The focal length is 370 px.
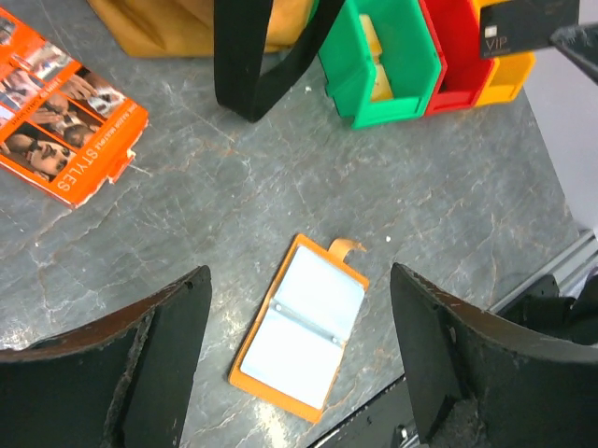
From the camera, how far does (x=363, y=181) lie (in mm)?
446

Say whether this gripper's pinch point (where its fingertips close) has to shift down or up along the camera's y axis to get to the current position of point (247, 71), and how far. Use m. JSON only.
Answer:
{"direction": "up", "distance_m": 0.126}

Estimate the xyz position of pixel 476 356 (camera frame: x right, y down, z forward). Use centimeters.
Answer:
(3.5, 2.7, 7.4)

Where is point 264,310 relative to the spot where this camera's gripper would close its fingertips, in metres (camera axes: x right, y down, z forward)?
(-0.036, 0.062, 0.199)

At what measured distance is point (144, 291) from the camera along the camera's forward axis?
0.305 m

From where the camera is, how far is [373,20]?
0.488 m

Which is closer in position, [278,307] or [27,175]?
[27,175]

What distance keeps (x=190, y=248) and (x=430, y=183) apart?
33.8 centimetres

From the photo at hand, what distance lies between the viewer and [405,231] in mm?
465

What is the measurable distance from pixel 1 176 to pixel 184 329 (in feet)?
0.842

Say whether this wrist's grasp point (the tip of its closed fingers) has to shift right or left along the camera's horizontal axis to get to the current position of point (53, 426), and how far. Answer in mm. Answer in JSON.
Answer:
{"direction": "left", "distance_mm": 38}

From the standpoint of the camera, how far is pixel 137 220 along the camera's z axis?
312mm

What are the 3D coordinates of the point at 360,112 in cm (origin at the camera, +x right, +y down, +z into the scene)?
(6.1, -12.5, 40.5)

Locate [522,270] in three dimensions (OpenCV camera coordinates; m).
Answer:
(0.346, 0.072, 0.577)

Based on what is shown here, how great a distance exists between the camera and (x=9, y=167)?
0.255 metres

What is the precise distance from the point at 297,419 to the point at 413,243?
0.250 meters

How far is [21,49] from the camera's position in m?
0.272

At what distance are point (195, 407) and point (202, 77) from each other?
309mm

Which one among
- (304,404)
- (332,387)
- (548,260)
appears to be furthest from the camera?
(548,260)

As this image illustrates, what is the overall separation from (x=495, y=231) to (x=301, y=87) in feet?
1.207

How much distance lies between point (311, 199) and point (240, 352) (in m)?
0.175

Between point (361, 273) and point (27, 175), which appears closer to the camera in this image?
point (27, 175)

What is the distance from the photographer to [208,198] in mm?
347

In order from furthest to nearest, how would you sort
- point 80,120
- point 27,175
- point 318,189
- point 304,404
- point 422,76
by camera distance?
1. point 422,76
2. point 318,189
3. point 304,404
4. point 80,120
5. point 27,175

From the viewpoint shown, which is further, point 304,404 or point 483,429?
point 304,404

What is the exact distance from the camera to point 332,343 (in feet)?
1.225

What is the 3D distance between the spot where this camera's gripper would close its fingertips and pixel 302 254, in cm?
22.7
